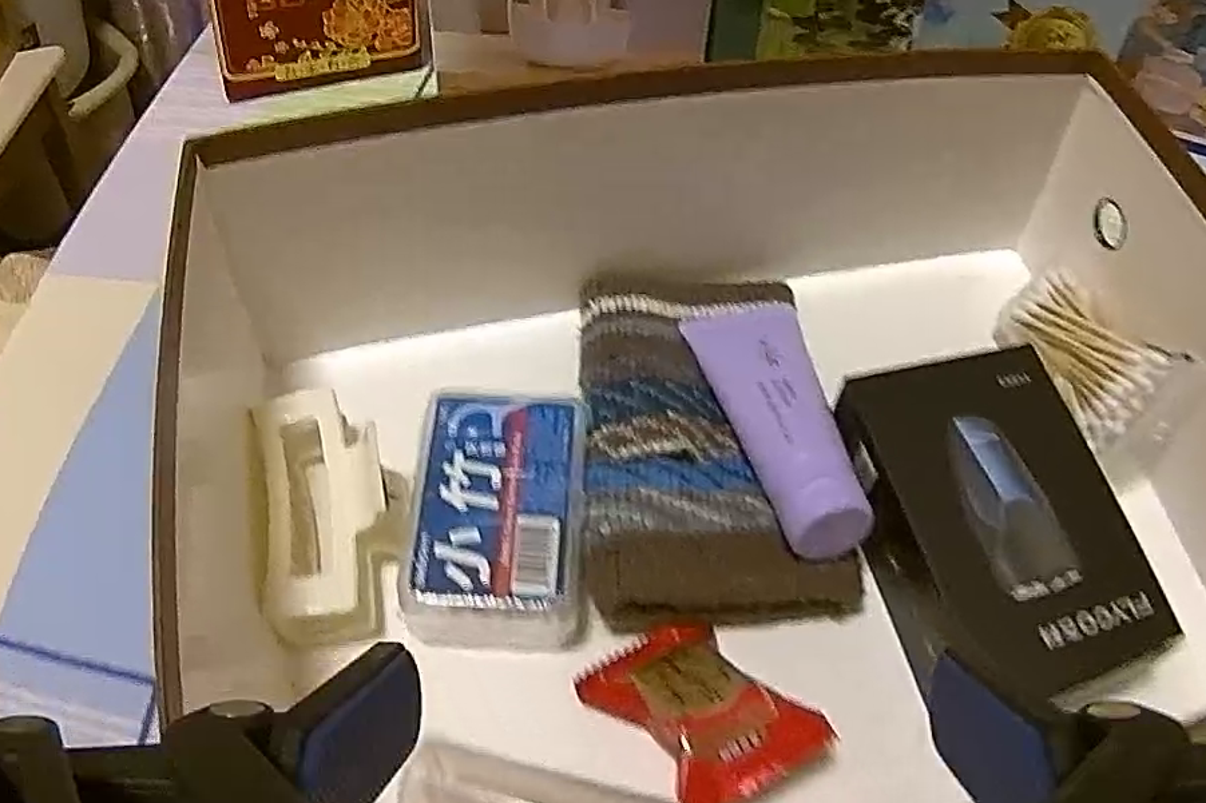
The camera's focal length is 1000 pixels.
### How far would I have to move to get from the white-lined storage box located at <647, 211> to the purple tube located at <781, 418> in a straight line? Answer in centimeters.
9.5

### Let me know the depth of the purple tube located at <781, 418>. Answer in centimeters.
33.7

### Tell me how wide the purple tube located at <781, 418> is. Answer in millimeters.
33

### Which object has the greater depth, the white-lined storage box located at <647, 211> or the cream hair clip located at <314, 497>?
white-lined storage box

